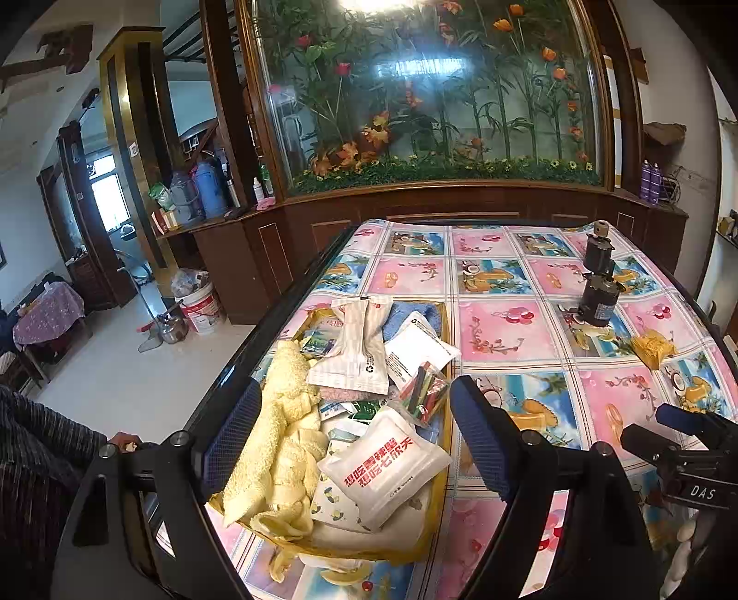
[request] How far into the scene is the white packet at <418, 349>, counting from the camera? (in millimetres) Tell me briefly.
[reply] The distance between the lens and the white packet at <418, 349> is 277 millimetres.
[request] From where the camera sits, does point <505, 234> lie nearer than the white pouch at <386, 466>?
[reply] no
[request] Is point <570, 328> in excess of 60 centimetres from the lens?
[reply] no
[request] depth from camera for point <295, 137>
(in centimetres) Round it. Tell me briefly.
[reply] Along the camera's viewing axis, point <295, 137> is 133 centimetres out.
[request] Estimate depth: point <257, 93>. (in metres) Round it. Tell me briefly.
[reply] From the lens, point <257, 93> is about 1.15 metres away.
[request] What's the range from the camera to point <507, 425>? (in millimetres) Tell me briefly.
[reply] From the lens, point <507, 425> is about 75 millimetres away.
